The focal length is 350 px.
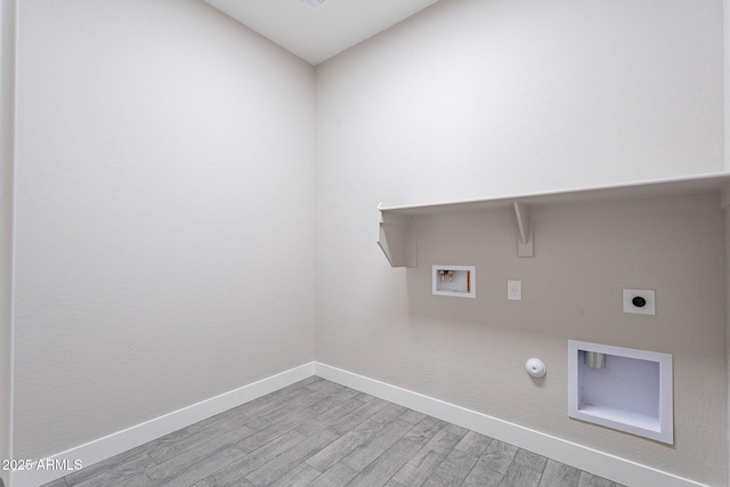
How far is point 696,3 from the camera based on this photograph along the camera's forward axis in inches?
57.0

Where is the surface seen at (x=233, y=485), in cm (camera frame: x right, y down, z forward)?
(-60, 110, 159)

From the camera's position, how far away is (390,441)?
1927mm

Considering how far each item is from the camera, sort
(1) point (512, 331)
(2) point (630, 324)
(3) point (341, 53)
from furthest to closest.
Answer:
(3) point (341, 53)
(1) point (512, 331)
(2) point (630, 324)

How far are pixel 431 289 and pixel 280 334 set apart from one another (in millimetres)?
1214

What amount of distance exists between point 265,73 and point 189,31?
55 cm

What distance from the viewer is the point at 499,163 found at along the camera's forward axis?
77.2 inches

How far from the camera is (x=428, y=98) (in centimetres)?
225

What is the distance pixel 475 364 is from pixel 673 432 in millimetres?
873

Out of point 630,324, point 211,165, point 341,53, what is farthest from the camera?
point 341,53

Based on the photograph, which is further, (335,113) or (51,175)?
(335,113)

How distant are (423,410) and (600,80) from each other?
2.06 metres

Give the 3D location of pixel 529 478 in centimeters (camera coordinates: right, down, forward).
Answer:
(76, 109, 162)

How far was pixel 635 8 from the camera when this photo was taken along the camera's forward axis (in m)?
1.57

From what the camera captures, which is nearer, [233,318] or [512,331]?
[512,331]

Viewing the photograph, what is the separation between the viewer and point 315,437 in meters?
1.97

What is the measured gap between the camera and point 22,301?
1.54 metres

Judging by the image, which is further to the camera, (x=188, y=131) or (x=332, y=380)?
(x=332, y=380)

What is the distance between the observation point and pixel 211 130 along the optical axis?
2.25 meters

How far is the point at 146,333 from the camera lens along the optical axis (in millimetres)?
1931

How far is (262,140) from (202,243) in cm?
87

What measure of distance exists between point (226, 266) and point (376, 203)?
1108 mm

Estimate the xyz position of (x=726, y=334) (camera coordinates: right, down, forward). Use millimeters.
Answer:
(1438, 364, 1396)
